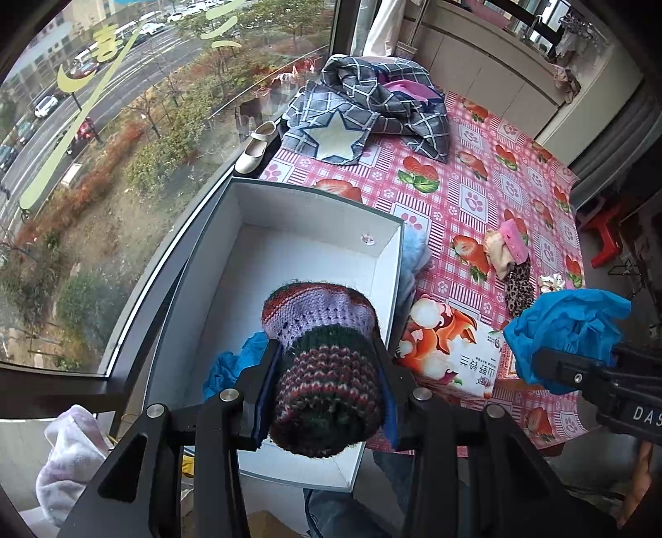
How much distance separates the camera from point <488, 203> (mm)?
Its depth is about 427 millimetres.
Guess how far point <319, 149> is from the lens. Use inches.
Somewhere near 16.1 inches.
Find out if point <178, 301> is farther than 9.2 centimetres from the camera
yes
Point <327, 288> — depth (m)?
About 0.114 metres.
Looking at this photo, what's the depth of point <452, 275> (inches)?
About 14.4 inches.
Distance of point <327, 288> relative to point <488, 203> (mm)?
Close to 487 millimetres.
